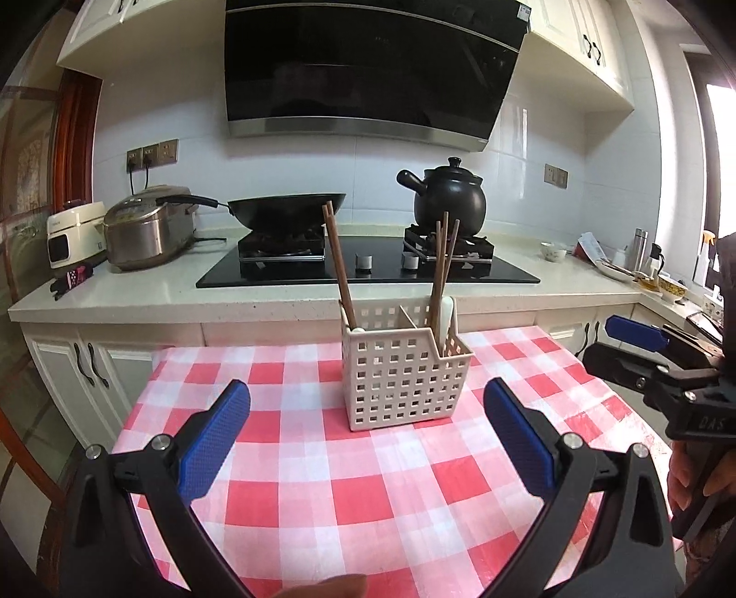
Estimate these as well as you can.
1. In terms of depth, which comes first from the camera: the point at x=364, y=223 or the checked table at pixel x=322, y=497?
the checked table at pixel x=322, y=497
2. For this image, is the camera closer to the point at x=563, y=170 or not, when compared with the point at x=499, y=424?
No.
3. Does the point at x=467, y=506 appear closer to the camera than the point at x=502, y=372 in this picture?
Yes.
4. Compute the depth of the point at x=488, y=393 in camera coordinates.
It's roughly 4.2 inches from the lens.
